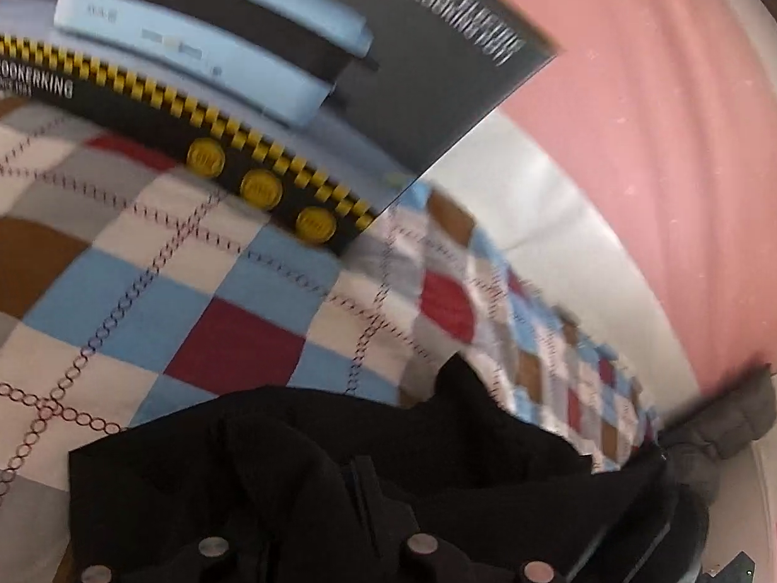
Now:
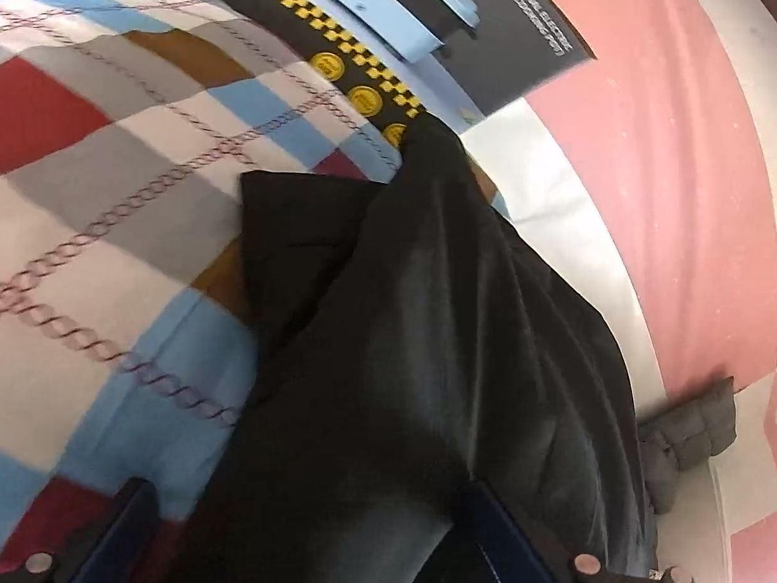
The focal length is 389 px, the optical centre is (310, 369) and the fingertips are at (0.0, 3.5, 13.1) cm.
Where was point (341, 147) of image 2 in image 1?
[220, 292]
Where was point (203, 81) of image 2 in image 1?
[18, 307]
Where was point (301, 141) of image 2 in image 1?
[156, 322]
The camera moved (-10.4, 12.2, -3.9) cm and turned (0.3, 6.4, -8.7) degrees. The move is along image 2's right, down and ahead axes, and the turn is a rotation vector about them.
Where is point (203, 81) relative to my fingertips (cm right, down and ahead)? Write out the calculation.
In image 1: (18, 307)
Lens distortion: too large to triangulate
Depth by eye ≈ 18.9 cm
Right of the camera ≈ -6.8 cm
Down from the camera ≈ -18.1 cm
From the fingertips = (right, down, depth) - fingertips = (-6.8, -18.1, 18.9) - (0.0, 3.5, 13.1) = (-6.8, -21.6, 5.8) cm
Is that point where the fingertips would close? no
